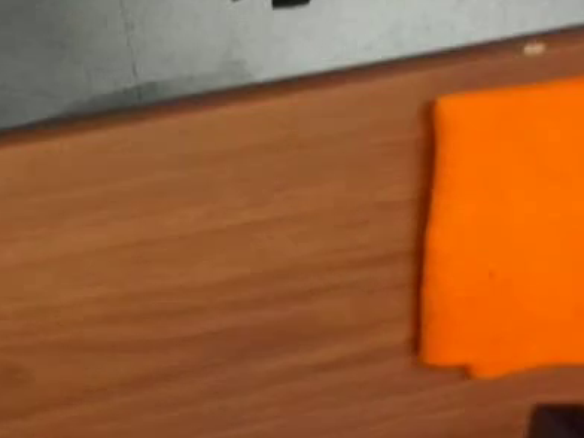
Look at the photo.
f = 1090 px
From this vantage point, how far off is the spot at (145, 374)? A rough figure will do. Say it as you would aloud.
fifty-seven centimetres
From this vantage point, how far off is the counter near (124, 258)? A rough figure will do. Say it as you would aloud.
fifty-five centimetres
From this vantage point, how far off is the spot at (72, 3)? A rough figure will do. Say it as you would aloud.
one hundred twenty-five centimetres
From this vantage point, how far off is the spot at (510, 254)? A rough figure will do. Say it as you would aloud.
fifty-seven centimetres
From this vantage point, how far off is the spot at (465, 93)? A rough figure will do. Say it as you would aloud.
fifty-six centimetres
From this vantage point, how far off is the spot at (181, 209)? A rough figure will do. Say it as you would aloud.
fifty-six centimetres
